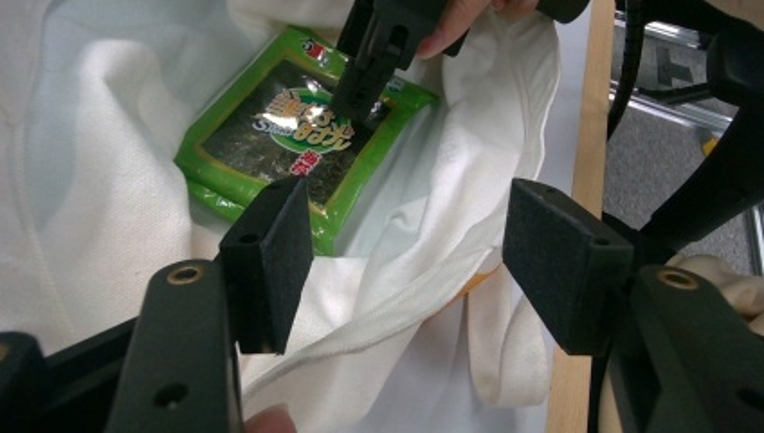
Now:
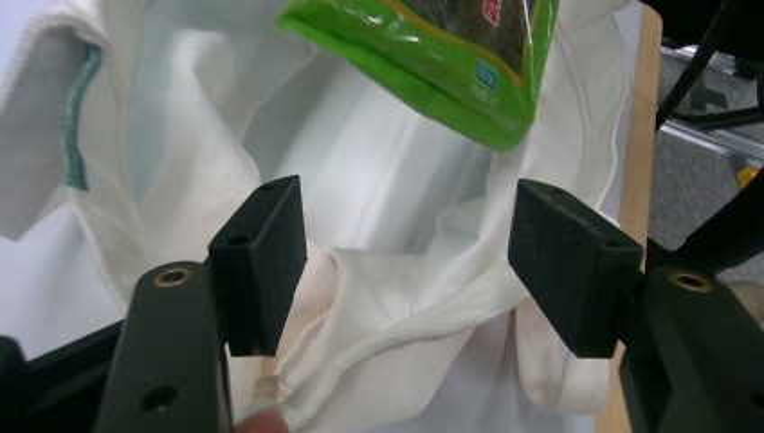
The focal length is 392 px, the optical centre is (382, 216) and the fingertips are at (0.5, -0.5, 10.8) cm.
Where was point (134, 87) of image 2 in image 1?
[35, 102]
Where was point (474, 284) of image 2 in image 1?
[413, 284]
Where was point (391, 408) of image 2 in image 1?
[332, 416]
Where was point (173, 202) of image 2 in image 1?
[89, 223]
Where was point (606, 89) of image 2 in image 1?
[541, 82]
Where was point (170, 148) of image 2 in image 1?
[81, 166]
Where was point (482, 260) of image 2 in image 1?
[422, 260]
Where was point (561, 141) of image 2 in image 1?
[503, 135]
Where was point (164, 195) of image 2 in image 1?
[78, 217]
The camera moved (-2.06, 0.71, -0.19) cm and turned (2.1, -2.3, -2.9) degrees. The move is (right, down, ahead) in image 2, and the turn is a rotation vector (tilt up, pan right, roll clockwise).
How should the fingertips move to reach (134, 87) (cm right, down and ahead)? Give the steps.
Same point in image 1: (35, 102)
Lens distortion: small
Without the rotation = (35, 102) rotated by (-2.1, 2.3, 2.9) degrees = (71, 105)
Shift in x = 71 - 134 = -63 px
Pixels from centre = 71 - 382 = -311 px
Depth = (focal length * move right - pixels from centre * move ahead) / shift = (392 * (-2.06) - (-311) * (-0.19)) / (-63) = (-807.52 - 59.09) / (-63) = -866.61 / (-63) = 13.8 cm
Right of the camera = (x - centre x) * depth / focal length = (134 - 382) * 13.8 / 392 = -8.7 cm
Down from the camera = (y - centre y) * depth / focal length = (87 - 216) * 13.8 / 392 = -4.5 cm
Offset = (right, down, depth) - fingertips = (-8.7, -4.5, 13.8) - (0.5, -0.5, 10.8) = (-9.2, -4.0, 3.0) cm
Between the fingers? no
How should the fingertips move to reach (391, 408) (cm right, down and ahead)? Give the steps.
Same point in image 1: (332, 416)
Lens distortion: small
Without the rotation = (332, 416) rotated by (-2.1, 2.3, 2.9) degrees = (337, 431)
Shift in x = 337 - 391 = -54 px
Pixels from centre = 337 - 382 = -45 px
Depth = (focal length * move right - pixels from centre * move ahead) / shift = (392 * (-2.06) - (-45) * (-0.19)) / (-54) = (-807.52 - 8.55) / (-54) = -816.07 / (-54) = 15.1 cm
Right of the camera = (x - centre x) * depth / focal length = (391 - 382) * 15.1 / 392 = 0.3 cm
Down from the camera = (y - centre y) * depth / focal length = (408 - 216) * 15.1 / 392 = 7.4 cm
Offset = (right, down, depth) - fingertips = (0.3, 7.4, 15.1) - (0.5, -0.5, 10.8) = (-0.2, 7.9, 4.3) cm
Between the fingers? no
